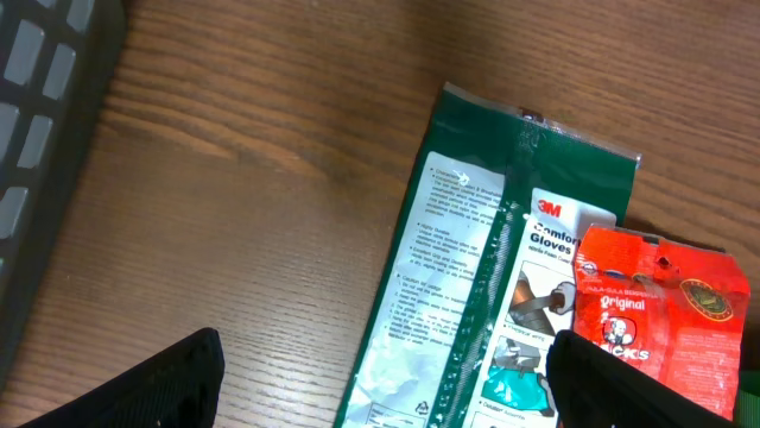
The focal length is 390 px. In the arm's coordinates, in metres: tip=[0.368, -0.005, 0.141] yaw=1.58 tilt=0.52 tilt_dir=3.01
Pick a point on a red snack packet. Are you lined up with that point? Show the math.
Red snack packet: pixel (663, 289)
Going straight down, the gripper lands at: (360, 279)
Error right in the picture ≈ 0.179 m
Error up in the picture ≈ -0.003 m
Picture right, in the arm's axes = (cos(yaw), sin(yaw)) = (cos(1.58), sin(1.58)) = (-0.009, 1.000)
Picture up, in the arm's axes = (-sin(yaw), cos(yaw)) = (-1.000, -0.009)
Move = error right · picture right + error up · picture up = 0.179 · (-0.009, 1.000) + (-0.003) · (-1.000, -0.009) = (0.001, 0.179) m
Goal = tip + move = (0.368, -0.005) + (0.001, 0.179) = (0.369, 0.174) m
Distance to move = √(0.001² + 0.179²) = 0.179 m
Lined up (within 0.02 m)? 0.179 ≥ 0.02, so no
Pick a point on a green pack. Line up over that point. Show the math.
Green pack: pixel (515, 182)
Going straight down, the gripper lands at: (360, 279)
Error right in the picture ≈ 0.098 m
Error up in the picture ≈ 0.062 m
Picture right, in the arm's axes = (cos(yaw), sin(yaw)) = (cos(1.58), sin(1.58)) = (-0.009, 1.000)
Picture up, in the arm's axes = (-sin(yaw), cos(yaw)) = (-1.000, -0.009)
Move = error right · picture right + error up · picture up = 0.098 · (-0.009, 1.000) + 0.062 · (-1.000, -0.009) = (-0.063, 0.097) m
Goal = tip + move = (0.368, -0.005) + (-0.063, 0.097) = (0.305, 0.092) m
Distance to move = √((-0.063)² + 0.097²) = 0.116 m
Lined up already (within 0.02 m)? 0.116 ≥ 0.02, so no
